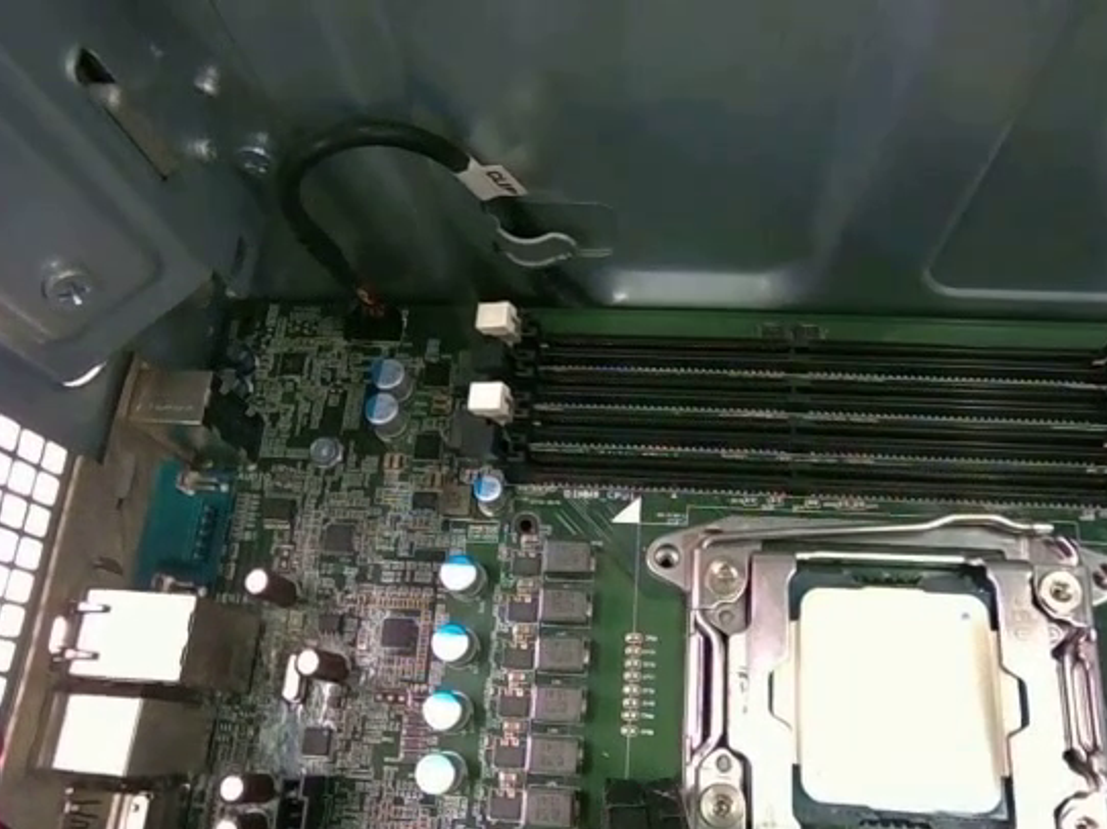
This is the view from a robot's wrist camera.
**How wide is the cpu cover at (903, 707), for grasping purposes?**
Around 0.040 m.

